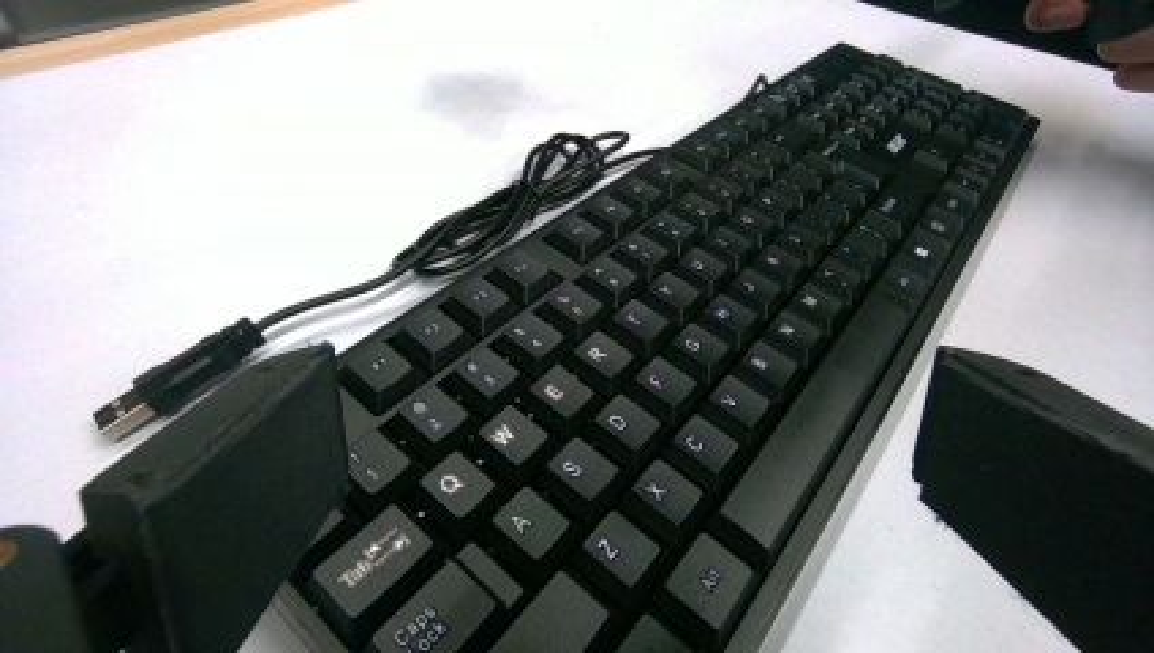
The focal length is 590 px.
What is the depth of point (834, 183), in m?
0.257
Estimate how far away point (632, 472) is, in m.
0.153
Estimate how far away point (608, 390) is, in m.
0.167
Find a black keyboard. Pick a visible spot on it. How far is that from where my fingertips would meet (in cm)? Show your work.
Where the fingertips would meet: at (627, 365), depth ~ 11.4 cm
Black keyboard: at (613, 406), depth ~ 16.1 cm
Forward = object depth - fingertip depth = 16.1 - 11.4 = 4.7 cm
Right of the fingertips ~ 0.0 cm
Down from the fingertips ~ 1.4 cm
Straight-line distance = sqrt(forward**2 + right**2 + down**2) = sqrt(4.7**2 + 0.0**2 + 1.4**2) = 4.9 cm
